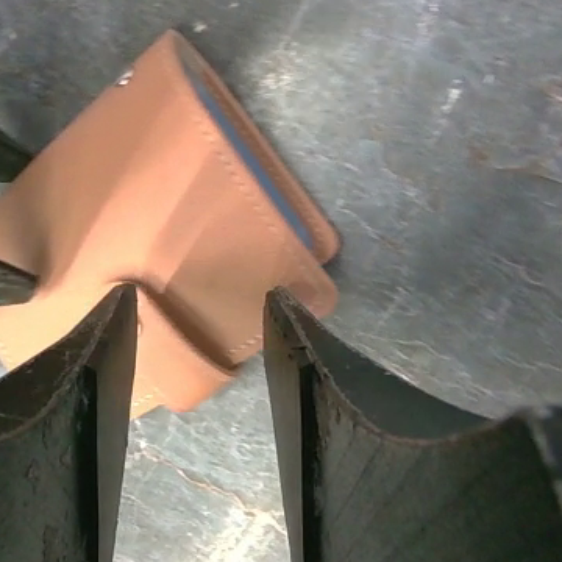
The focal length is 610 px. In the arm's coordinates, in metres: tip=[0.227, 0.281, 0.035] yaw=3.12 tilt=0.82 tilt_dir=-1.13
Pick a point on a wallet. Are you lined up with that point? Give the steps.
Wallet: pixel (163, 225)
Where the gripper would land if lowered straight down: (211, 290)
Offset right in the picture ≈ -0.013 m
Offset up in the picture ≈ 0.016 m
Picture right, in the arm's axes = (cos(yaw), sin(yaw)) = (cos(3.12), sin(3.12)) = (-1.000, 0.022)
Picture up, in the arm's axes = (-sin(yaw), cos(yaw)) = (-0.022, -1.000)
Move = offset right × picture right + offset up × picture up = -0.013 × (-1.000, 0.022) + 0.016 × (-0.022, -1.000) = (0.013, -0.016) m
Target = tip + move = (0.227, 0.281) + (0.013, -0.016) = (0.240, 0.265) m
Distance to move = √(0.013² + (-0.016)²) = 0.021 m
Lined up (within 0.02 m)? 0.021 ≥ 0.02, so no
